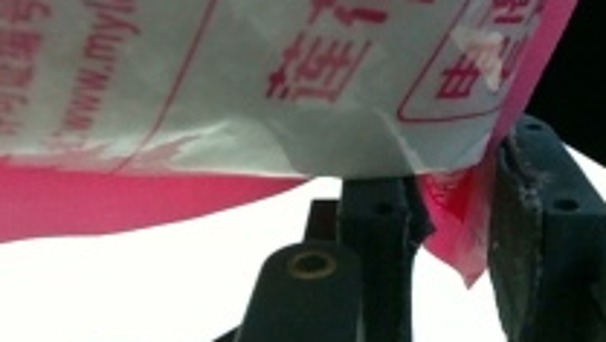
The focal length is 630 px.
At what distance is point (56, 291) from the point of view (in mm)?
194

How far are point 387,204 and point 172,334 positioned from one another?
126 mm

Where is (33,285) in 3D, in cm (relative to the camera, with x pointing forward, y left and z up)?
(19.5, 7.5, -3.2)

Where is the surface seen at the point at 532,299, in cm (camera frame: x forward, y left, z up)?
(7.6, -2.8, -1.6)

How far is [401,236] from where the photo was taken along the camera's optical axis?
77 mm

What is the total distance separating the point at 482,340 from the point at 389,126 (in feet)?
0.486

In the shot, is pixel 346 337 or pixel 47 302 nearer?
pixel 346 337

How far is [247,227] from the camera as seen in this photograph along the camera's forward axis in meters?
0.228

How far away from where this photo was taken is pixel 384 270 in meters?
0.079

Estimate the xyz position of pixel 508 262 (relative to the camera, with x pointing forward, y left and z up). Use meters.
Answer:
(0.085, -0.028, -0.013)

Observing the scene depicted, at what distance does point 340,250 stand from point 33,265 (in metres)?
0.152

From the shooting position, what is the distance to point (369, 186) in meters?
0.083

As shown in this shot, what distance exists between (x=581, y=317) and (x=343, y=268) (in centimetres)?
3.1

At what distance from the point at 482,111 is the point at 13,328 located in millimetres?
151

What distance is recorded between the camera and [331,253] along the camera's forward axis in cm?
7.4

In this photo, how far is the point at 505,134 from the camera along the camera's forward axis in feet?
0.293

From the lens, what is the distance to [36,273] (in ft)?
0.650

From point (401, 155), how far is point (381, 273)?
0.015 m

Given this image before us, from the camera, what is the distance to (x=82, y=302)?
0.192 meters
